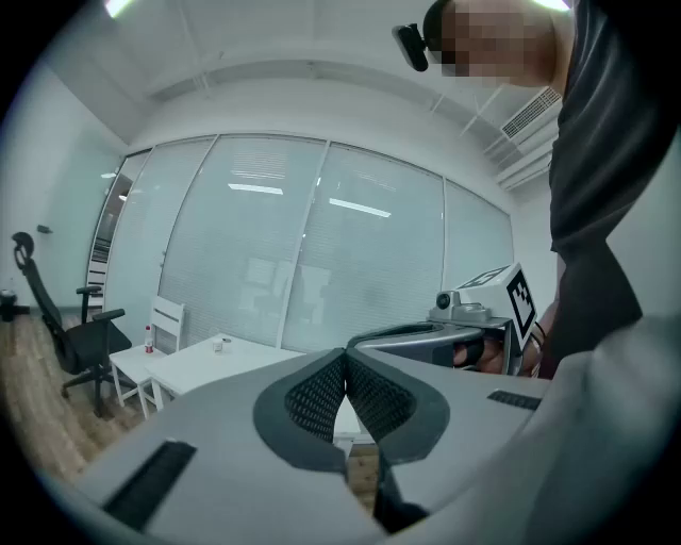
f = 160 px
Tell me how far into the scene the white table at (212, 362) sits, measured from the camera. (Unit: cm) About 54.8 centimetres
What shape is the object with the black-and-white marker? Like a cube
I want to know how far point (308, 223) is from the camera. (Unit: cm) About 104.8 centimetres
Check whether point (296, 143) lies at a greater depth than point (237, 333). Yes
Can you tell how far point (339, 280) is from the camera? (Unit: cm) About 102.5 centimetres
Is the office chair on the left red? No, it's black.
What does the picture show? A fisheye view over gripper jaws of a room with frosted glass panels, a white table, a white chair, a black office chair, and a person in a dark shirt on the right holding another gripper-like device.
